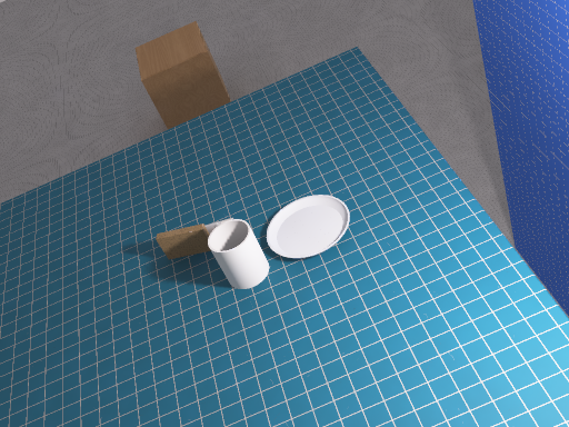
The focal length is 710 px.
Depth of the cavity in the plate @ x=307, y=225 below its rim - 1.0 cm
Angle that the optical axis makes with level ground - 39°
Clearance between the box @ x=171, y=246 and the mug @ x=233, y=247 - 2.6 cm
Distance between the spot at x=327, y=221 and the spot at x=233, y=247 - 15.3 cm
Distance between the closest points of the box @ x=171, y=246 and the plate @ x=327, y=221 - 9.6 cm
